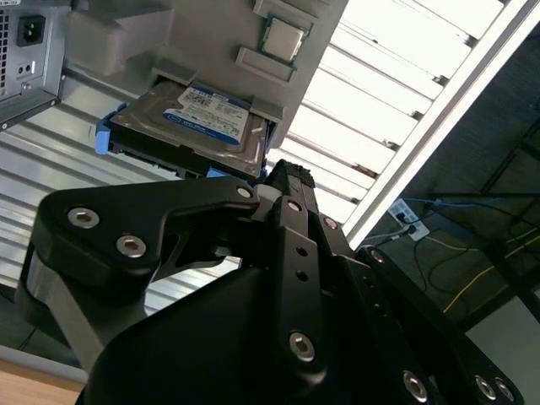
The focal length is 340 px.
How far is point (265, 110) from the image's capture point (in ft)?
1.050

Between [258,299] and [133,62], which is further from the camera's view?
[133,62]

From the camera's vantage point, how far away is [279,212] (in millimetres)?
113

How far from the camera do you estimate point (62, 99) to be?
359 mm

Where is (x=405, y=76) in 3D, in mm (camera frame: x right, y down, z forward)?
(137, -125, 333)

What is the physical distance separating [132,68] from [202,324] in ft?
1.092

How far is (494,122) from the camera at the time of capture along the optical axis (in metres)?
1.171

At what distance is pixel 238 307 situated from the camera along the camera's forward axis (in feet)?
0.247

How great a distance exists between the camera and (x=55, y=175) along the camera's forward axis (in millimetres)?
412

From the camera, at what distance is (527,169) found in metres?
1.248

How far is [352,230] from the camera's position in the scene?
43.7 centimetres

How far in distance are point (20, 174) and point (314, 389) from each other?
480 millimetres

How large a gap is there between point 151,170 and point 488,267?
1.644 metres

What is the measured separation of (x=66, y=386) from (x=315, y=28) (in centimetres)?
174.8

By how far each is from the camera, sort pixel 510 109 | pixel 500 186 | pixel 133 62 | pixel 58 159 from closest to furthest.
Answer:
1. pixel 133 62
2. pixel 58 159
3. pixel 510 109
4. pixel 500 186

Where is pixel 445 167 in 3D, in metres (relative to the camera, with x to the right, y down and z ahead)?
(0.679, -0.128, 1.272)

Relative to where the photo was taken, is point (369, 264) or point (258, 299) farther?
point (369, 264)

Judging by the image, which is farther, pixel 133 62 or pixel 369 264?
pixel 133 62

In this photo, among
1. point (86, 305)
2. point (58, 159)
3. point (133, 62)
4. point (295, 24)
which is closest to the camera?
point (86, 305)

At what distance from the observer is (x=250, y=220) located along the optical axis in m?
0.110

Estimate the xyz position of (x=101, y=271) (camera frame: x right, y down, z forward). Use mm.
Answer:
(-33, 14, 66)

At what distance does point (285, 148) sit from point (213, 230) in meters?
0.285

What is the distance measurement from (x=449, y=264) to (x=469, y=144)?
59.1 cm
